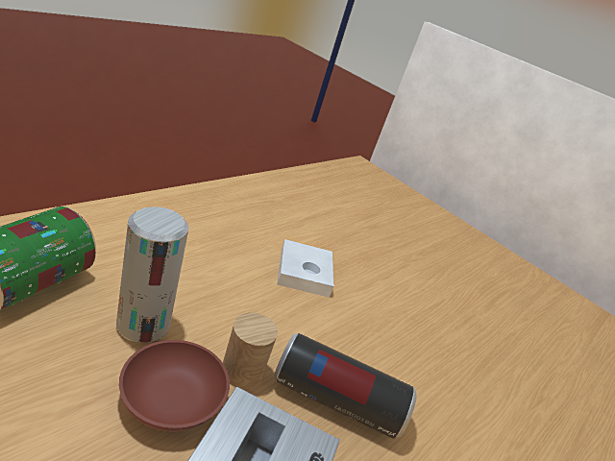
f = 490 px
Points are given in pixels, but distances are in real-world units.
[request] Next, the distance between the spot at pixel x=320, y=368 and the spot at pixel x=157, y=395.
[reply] 15 centimetres
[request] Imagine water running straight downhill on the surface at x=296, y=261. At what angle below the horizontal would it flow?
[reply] 0°
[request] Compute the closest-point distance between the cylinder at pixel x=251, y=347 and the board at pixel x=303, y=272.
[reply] 13 centimetres
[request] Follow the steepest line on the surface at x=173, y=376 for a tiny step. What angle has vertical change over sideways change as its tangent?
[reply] 2°
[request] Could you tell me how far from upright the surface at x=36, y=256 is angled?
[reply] 39°
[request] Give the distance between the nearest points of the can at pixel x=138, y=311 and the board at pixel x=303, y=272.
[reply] 16 centimetres
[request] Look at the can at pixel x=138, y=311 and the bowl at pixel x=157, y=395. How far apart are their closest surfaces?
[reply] 2 centimetres
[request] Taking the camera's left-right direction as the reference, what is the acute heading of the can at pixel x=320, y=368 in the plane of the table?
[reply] 19°
